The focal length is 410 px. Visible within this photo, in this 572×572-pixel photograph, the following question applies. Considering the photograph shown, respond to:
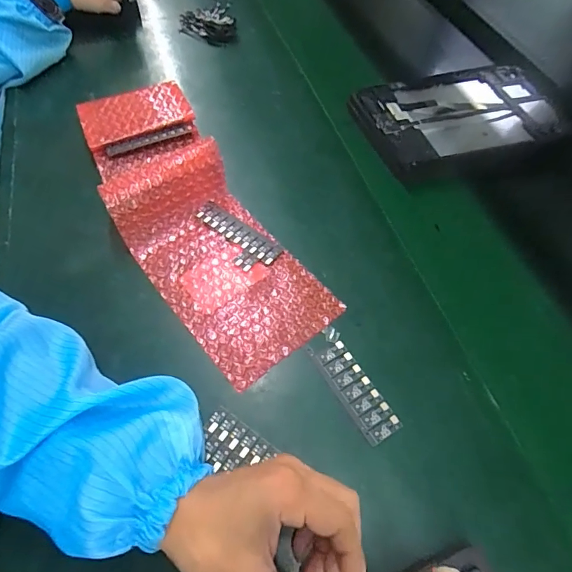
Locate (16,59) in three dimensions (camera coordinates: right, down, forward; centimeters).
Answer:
(-33.9, -28.4, 51.2)

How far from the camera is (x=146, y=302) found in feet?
1.195

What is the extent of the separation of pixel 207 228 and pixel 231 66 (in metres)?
0.316

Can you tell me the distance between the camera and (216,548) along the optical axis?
0.212 metres

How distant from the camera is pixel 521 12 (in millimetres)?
1021

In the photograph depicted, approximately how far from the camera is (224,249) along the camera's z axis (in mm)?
392

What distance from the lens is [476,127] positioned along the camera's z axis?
0.491 metres

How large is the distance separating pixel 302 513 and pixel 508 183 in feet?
1.432

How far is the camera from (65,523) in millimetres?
222

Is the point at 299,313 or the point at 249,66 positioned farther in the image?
the point at 249,66

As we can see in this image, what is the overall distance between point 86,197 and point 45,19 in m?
0.277

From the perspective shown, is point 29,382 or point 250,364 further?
point 250,364

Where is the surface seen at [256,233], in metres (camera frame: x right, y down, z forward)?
(-0.029, -0.051, 0.401)

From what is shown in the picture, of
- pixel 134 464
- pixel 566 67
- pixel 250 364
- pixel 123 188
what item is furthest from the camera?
pixel 566 67

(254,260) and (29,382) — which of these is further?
(254,260)

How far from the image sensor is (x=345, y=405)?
318 mm

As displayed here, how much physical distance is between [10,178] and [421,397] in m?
0.472

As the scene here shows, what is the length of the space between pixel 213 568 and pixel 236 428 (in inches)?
4.05

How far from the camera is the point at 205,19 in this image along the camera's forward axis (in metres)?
0.614

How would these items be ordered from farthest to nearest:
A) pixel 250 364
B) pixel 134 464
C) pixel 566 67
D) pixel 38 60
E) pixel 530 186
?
pixel 566 67, pixel 38 60, pixel 530 186, pixel 250 364, pixel 134 464

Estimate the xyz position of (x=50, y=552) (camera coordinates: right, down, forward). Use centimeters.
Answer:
(-15.6, 17.7, 27.0)

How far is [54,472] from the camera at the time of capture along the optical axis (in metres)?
0.233

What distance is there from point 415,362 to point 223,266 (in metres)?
0.190
